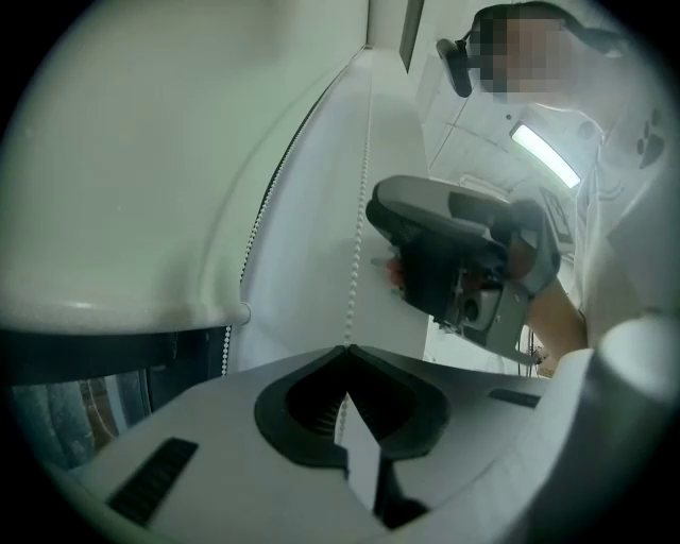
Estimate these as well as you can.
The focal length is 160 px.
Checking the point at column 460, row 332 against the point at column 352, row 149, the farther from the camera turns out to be the point at column 352, row 149.
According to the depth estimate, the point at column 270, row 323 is 6.7 inches from the camera.
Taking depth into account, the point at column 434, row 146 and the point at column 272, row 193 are 77.8 inches apart.
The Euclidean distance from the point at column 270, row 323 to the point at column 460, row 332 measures 7.5 inches.
